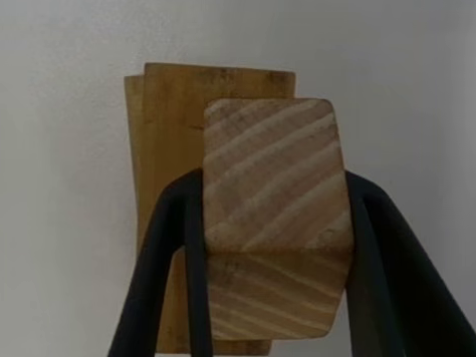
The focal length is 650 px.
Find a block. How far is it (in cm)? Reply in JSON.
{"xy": [275, 194], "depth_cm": 11.1}
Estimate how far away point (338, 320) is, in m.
0.180
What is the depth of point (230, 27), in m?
0.161
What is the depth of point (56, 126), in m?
0.166
